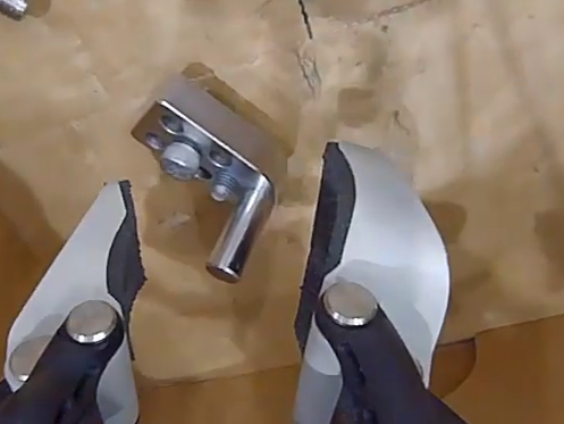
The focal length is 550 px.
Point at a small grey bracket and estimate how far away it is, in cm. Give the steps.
Position in the image: (195, 136)
Endpoints: (172, 80), (258, 234)
Span in pixels = √((258 − 172)² + (234 − 80)²) = 176 px
Real span ≈ 4.4 cm
Distance = focal length × real span ÷ span in pixels = 550 × 4.4 ÷ 176 = 13.8 cm
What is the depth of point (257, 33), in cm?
13.9
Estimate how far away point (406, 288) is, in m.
0.084
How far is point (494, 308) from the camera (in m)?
0.173
